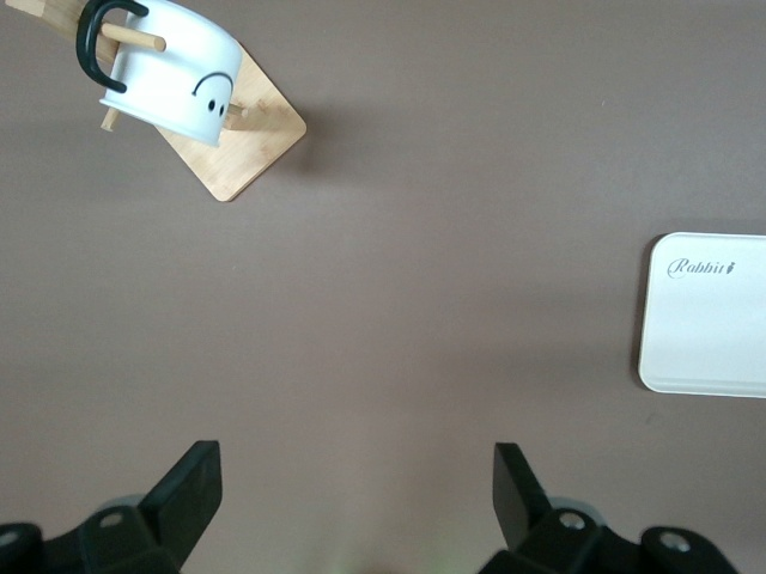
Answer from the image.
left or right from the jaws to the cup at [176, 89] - Left
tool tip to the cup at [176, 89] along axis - 205 mm
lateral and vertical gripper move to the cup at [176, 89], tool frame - Left 151 mm and up 200 mm
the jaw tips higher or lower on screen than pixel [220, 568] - Higher
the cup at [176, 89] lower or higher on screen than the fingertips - Higher
